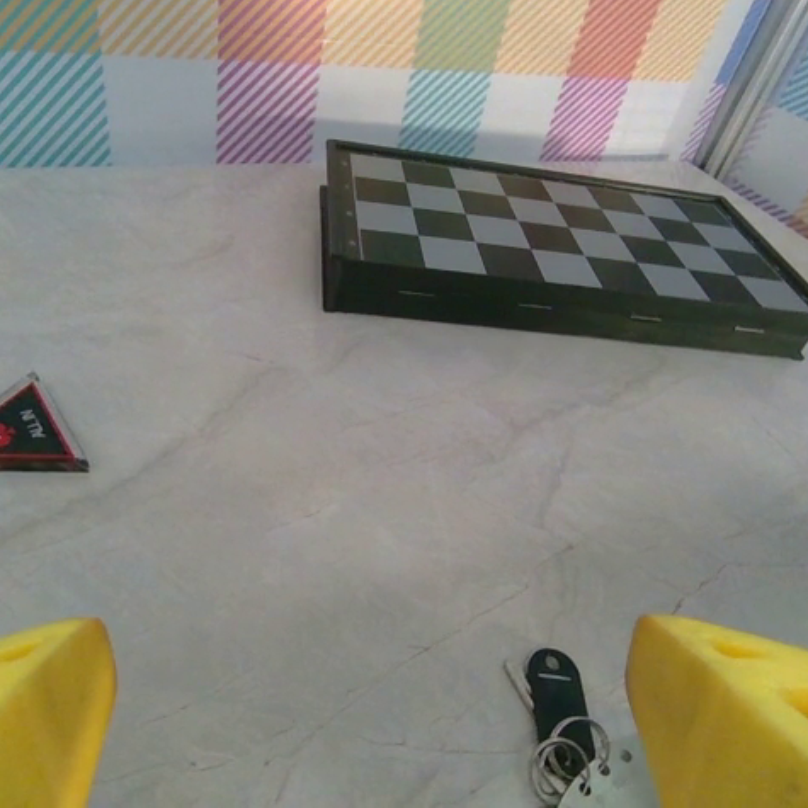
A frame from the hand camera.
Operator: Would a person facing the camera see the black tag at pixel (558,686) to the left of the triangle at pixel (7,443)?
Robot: Yes
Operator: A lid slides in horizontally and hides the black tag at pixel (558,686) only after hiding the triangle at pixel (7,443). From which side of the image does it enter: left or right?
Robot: Left
